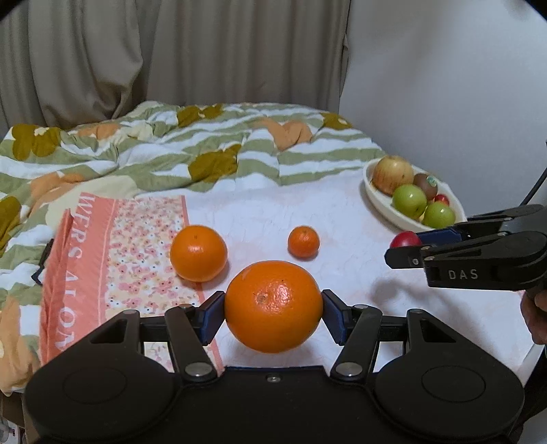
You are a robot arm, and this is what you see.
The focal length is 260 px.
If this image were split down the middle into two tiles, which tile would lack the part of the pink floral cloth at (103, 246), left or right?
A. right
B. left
A
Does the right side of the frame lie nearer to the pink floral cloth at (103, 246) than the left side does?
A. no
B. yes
A
